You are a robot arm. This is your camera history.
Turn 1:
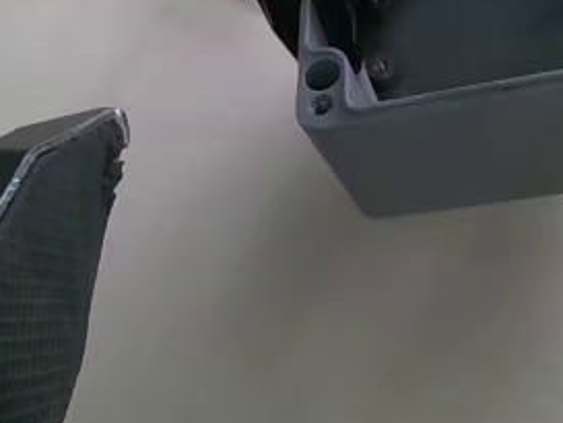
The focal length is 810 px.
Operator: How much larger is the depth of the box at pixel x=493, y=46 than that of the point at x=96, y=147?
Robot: 72 millimeters
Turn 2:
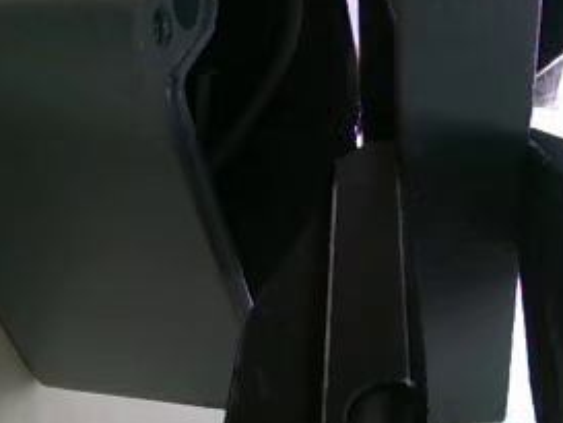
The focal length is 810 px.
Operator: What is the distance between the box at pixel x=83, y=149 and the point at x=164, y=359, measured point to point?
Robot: 36 millimeters
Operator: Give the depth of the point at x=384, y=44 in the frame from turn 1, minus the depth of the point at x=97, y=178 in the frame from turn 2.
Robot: 87 millimeters
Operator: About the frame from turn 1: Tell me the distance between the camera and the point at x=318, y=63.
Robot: 150 millimeters
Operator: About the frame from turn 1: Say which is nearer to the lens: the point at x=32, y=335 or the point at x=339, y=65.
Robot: the point at x=32, y=335
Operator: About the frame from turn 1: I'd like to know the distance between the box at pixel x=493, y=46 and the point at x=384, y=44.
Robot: 25 millimeters
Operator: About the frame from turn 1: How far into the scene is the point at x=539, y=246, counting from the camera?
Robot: 178 millimeters
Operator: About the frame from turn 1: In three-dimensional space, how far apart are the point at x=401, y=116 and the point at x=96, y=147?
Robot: 59 millimeters
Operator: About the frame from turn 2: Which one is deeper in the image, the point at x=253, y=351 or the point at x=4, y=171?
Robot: the point at x=4, y=171
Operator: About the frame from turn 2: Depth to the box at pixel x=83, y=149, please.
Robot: 93 millimeters
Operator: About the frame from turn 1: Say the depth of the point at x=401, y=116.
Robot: 139 millimeters
